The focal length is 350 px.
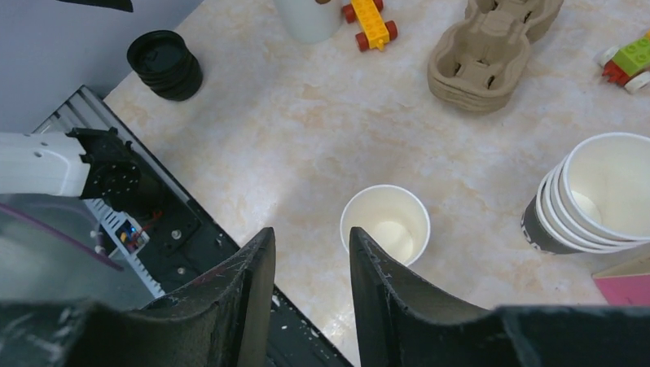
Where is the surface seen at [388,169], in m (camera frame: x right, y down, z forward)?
(0.088, -0.019, 0.485)

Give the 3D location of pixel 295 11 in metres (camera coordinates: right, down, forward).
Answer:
(-0.045, -0.258, 0.527)

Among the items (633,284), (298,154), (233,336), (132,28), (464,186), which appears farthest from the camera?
(132,28)

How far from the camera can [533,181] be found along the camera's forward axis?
43.9 cm

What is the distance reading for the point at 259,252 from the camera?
10.9cm

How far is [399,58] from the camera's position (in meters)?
0.540

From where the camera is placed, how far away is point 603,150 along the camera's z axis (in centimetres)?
29.9

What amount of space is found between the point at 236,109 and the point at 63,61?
342 mm

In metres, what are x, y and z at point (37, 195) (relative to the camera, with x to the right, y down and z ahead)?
(-0.500, 0.021, 0.602)

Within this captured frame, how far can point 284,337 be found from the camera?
17.28 inches

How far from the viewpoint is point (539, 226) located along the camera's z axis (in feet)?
1.127

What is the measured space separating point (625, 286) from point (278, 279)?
0.377 m

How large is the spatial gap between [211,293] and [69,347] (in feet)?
0.162

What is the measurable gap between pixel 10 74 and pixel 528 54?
0.781 meters

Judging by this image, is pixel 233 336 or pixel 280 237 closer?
pixel 233 336

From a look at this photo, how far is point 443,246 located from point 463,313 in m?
0.395

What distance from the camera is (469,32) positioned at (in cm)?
44.8

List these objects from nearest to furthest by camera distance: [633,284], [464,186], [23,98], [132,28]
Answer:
[633,284], [464,186], [23,98], [132,28]

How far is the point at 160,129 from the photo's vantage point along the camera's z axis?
1.956 ft

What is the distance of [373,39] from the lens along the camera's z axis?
530mm

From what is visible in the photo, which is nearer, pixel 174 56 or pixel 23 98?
pixel 174 56

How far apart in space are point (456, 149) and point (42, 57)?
69.5 centimetres
